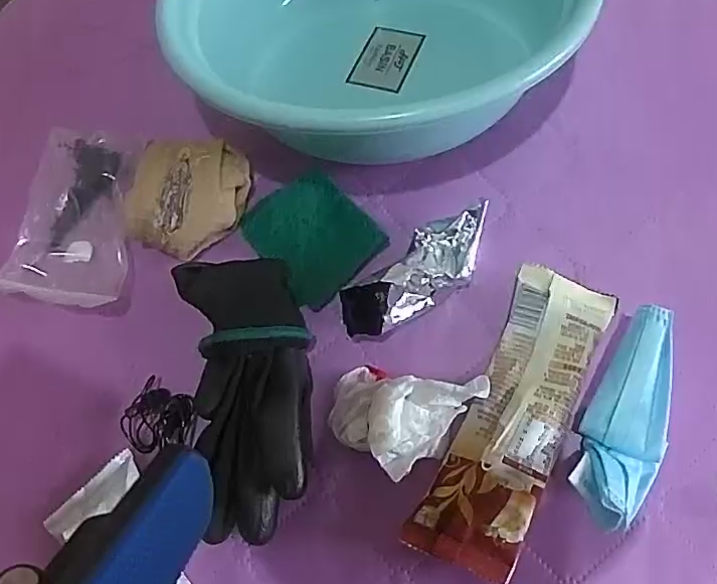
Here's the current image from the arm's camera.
Depth reading at the surface at 291,373?
[a] 20 inches
[b] 12 inches
b
Am I right that the surface at 544,224 is closer to the camera than the surface at 412,451, or not?
[a] Yes
[b] No
b
For this image, determine the depth of the surface at 530,348.
[a] 7 inches
[b] 12 inches
b
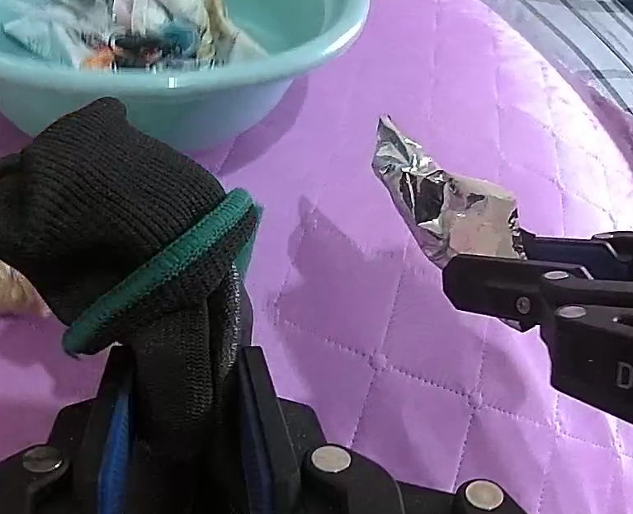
Depth reading at the surface at 356,508?
[a] 2 inches
[b] 3 inches
b
Am I right that the surface at 48,335 is closer to the camera than the surface at 208,407, or not?
[a] Yes
[b] No
b
For this image, determine the depth of the surface at 313,129.
[a] 7 inches
[b] 13 inches
b
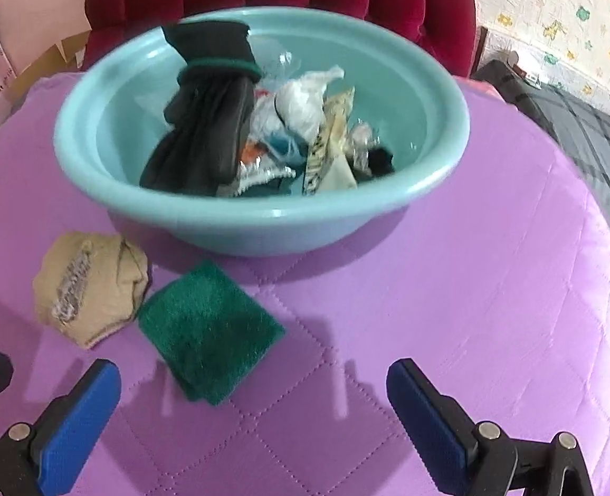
Depth reading at the surface at 96,453?
[a] 5 inches
[b] 21 inches
[c] 10 inches
[d] 41 inches
a
Am I right that the surface at 512,249 is closer to the camera than the surface at 232,201, or not?
[a] Yes
[b] No
b
For this image, determine the depth of the surface at 250,65.
[a] 7 inches
[b] 5 inches
[c] 18 inches
[d] 12 inches
a
